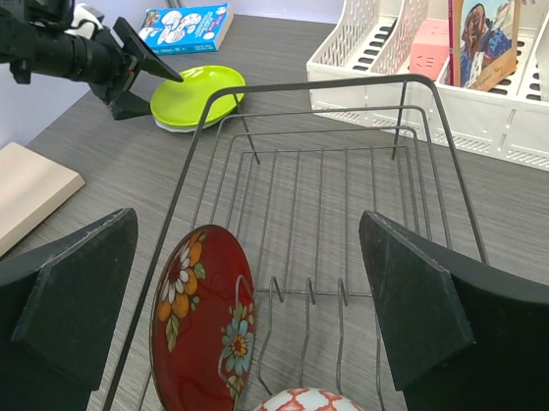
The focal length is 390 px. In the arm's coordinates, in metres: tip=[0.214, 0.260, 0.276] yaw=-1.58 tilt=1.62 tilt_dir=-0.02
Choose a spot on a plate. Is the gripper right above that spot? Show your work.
Plate: pixel (202, 323)
Going straight down, the gripper lands at: (321, 392)
Offset right in the image ≈ -0.084 m
Offset up in the image ≈ 0.036 m
Image right, in the arm's axes = (cos(yaw), sin(yaw)) = (cos(-1.58), sin(-1.58)) = (-0.009, -1.000)
Image up, in the arm's axes = (-sin(yaw), cos(yaw)) = (1.000, -0.009)
Move = offset right * image right + offset up * image up = -0.084 * (-0.009, -1.000) + 0.036 * (1.000, -0.009) = (0.037, 0.084) m
Goal = tip + move = (0.214, 0.260) + (0.037, 0.084) = (0.251, 0.344) m
Length of the move = sqrt(0.037^2 + 0.084^2) = 0.092 m
Lined up (within 0.02 m)? 0.092 >= 0.02, so no
